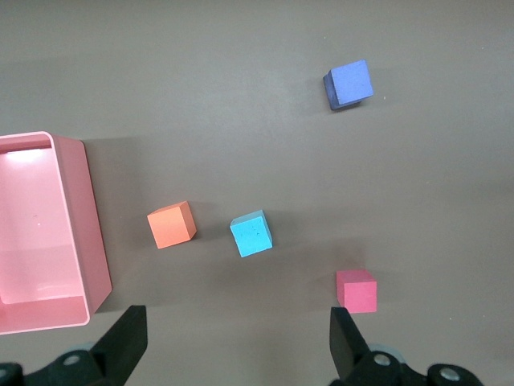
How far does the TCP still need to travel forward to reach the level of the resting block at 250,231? about 0.361 metres
